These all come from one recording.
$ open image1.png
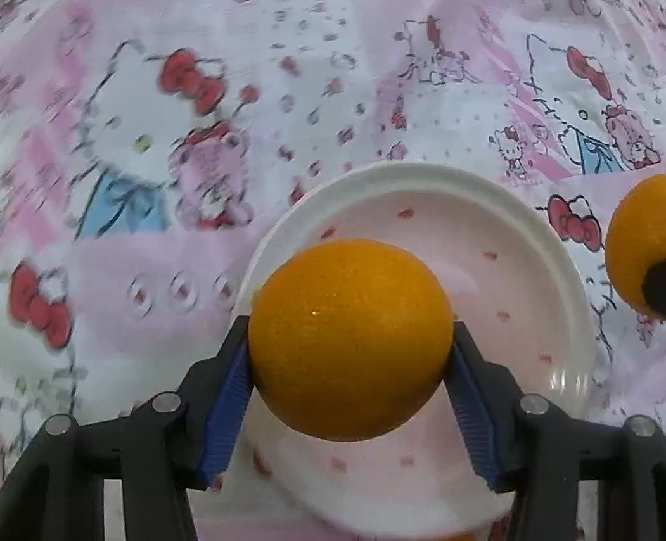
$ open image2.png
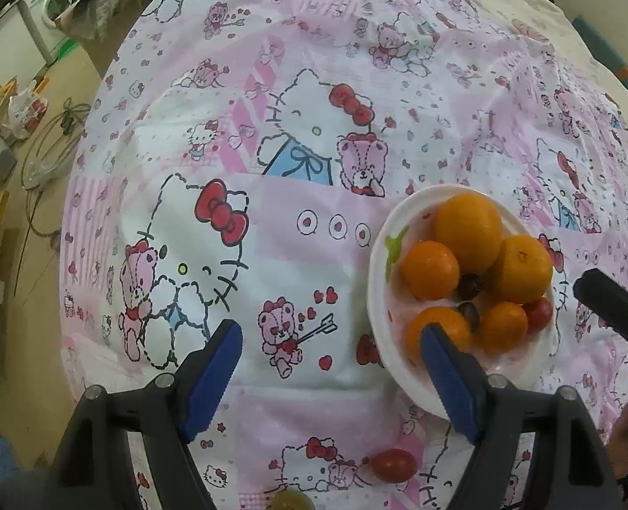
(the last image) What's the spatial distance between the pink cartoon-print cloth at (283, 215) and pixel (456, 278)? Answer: 13.1 centimeters
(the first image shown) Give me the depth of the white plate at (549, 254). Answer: 20.8 centimeters
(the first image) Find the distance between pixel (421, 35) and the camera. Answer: 22.4 centimeters
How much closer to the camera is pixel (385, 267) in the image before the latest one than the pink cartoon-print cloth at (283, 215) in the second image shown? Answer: 8.7 centimeters
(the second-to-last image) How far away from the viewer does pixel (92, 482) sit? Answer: 6.2 centimeters
